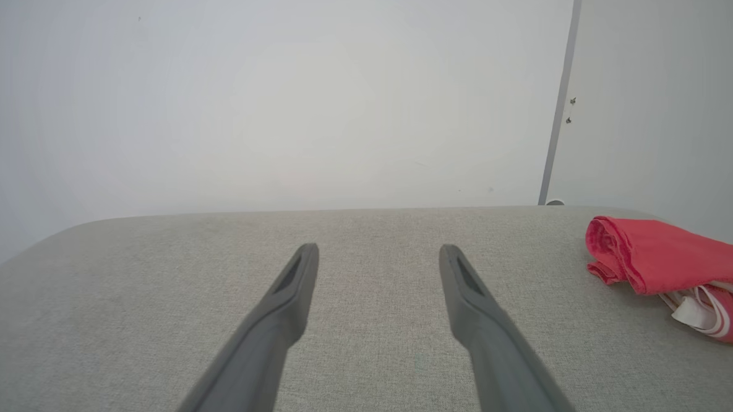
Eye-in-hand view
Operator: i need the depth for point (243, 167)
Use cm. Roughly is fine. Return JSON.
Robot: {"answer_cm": 70}
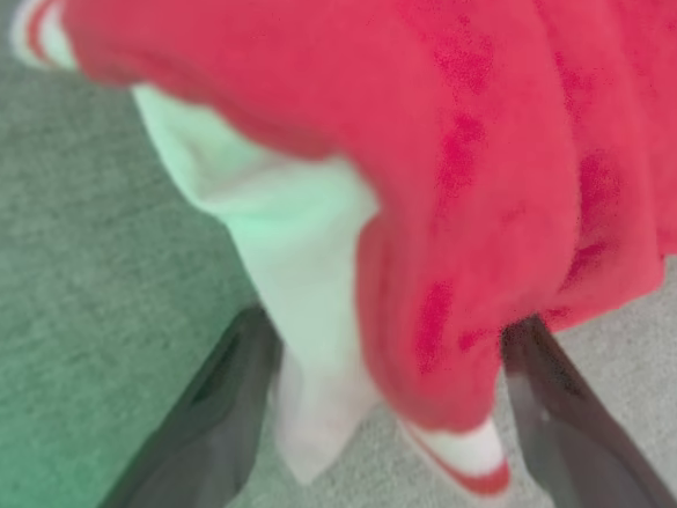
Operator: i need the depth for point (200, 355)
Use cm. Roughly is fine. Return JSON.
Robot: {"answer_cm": 10}
